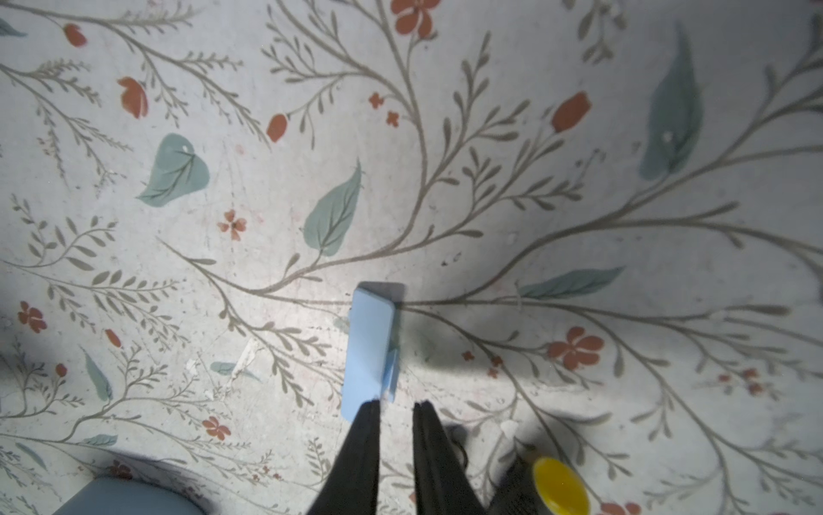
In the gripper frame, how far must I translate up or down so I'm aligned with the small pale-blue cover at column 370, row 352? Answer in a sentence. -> Looking through the wrist camera, the vertical separation between the gripper's forward line and the small pale-blue cover at column 370, row 352 is 0.007m up.
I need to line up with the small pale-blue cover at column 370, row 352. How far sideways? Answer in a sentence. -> The sideways correction needed to align the end effector with the small pale-blue cover at column 370, row 352 is 0.012m to the left.
